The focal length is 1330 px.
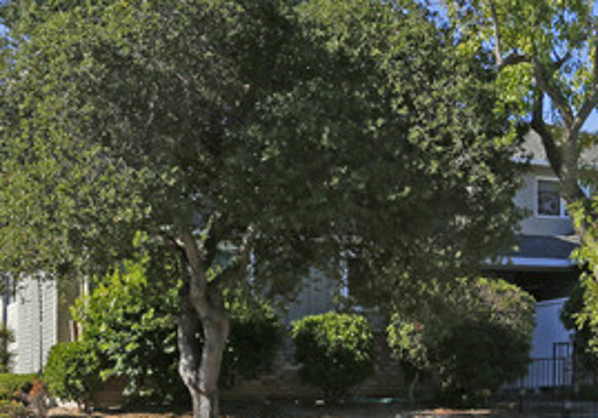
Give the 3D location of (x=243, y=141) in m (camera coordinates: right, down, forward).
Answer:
(-0.64, -0.79, 15.57)

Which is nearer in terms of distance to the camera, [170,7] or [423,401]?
[170,7]

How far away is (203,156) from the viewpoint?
16.0m

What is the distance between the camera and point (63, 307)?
24793 millimetres

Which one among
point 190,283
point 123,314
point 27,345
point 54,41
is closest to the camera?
point 54,41

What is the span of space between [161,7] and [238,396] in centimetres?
933

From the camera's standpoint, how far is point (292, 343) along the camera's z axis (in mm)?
22752

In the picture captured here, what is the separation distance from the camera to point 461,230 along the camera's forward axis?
16.7 m

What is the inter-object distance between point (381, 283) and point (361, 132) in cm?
299

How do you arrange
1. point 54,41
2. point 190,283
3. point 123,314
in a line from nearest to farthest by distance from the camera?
point 54,41
point 190,283
point 123,314

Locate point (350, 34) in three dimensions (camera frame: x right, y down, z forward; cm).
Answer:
(63, -216, 1637)

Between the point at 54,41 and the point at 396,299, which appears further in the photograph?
the point at 396,299

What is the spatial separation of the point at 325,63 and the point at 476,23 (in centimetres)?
262

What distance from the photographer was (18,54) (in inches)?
605

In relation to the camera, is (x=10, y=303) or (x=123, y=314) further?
(x=10, y=303)

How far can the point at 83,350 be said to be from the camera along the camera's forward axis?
2140 cm

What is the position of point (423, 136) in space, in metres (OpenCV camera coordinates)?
(1.48, -0.86, 15.80)

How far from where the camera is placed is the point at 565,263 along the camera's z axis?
26845 mm

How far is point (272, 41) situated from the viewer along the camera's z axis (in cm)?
1605

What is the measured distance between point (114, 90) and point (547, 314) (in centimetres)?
1333

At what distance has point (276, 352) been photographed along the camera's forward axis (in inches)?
870

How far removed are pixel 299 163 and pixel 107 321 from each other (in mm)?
6819

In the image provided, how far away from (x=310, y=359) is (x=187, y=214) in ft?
25.1
